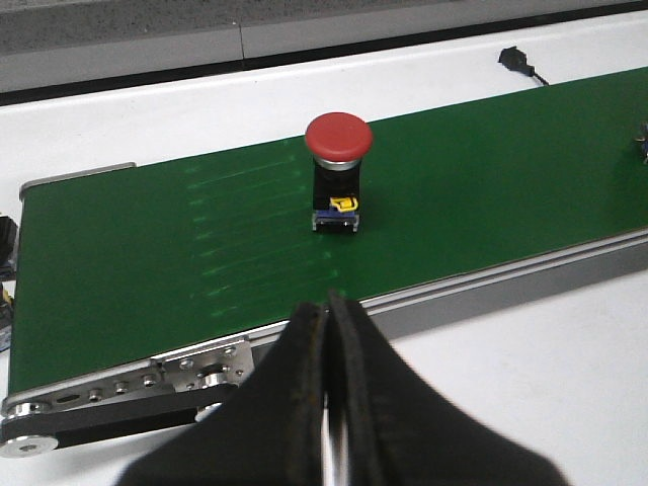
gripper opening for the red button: 3.5cm
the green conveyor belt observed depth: 31.4cm
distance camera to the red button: 26.6cm
